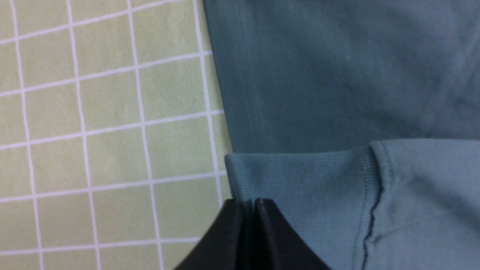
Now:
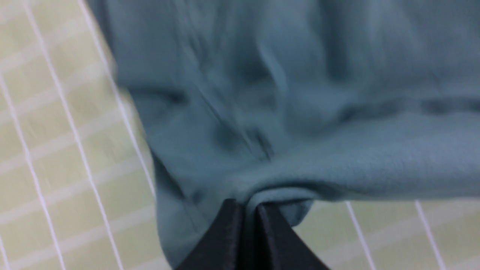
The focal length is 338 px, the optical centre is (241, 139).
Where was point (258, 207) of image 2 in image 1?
on the gripper
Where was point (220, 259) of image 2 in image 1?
on the gripper
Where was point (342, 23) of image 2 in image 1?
out of view
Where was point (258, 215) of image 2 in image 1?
on the gripper
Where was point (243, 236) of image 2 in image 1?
on the gripper
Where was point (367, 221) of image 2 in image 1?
out of view
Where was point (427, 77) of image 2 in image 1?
out of view
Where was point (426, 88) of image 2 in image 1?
out of view
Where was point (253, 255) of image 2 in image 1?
on the gripper
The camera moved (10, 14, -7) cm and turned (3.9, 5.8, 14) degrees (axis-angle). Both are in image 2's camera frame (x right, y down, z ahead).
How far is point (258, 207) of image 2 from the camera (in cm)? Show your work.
Same point in image 1: it moves with the camera, so can't triangulate
Depth by eye ≈ 10.8 cm
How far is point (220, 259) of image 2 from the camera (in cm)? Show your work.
Same point in image 1: it moves with the camera, so can't triangulate
Depth by eye ≈ 7.8 cm
